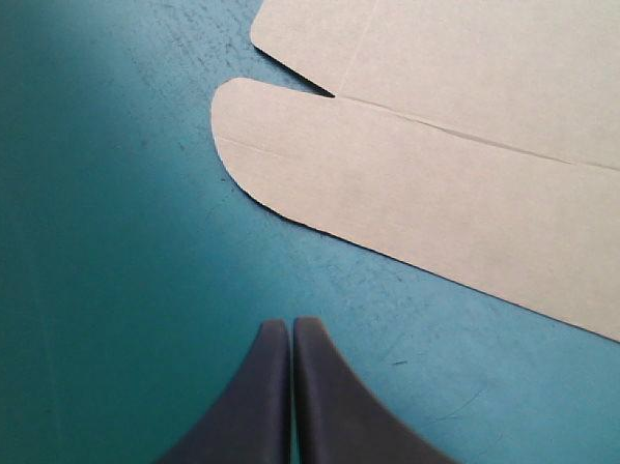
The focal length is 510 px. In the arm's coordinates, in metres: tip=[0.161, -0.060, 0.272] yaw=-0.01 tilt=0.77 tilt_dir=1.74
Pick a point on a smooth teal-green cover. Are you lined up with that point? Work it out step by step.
Smooth teal-green cover: pixel (82, 260)
Spot straight below the gripper: (347, 404)
Gap right in the image ≈ -0.193 m
Gap up in the image ≈ 0.110 m
Image right, in the arm's axes = (cos(yaw), sin(yaw)) = (cos(-0.01), sin(-0.01)) = (1.000, -0.010)
Image up, in the arm's axes = (-sin(yaw), cos(yaw)) = (0.010, 1.000)
Move = gap right × image right + gap up × image up = -0.193 × (1.000, -0.010) + 0.110 × (0.010, 1.000) = (-0.192, 0.112) m
Target = tip + move = (0.161, -0.060) + (-0.192, 0.112) = (-0.031, 0.052) m
Length of the move = √((-0.192)² + 0.112²) = 0.222 m
Lined up (within 0.02 m)? 0.222 ≥ 0.02, so no
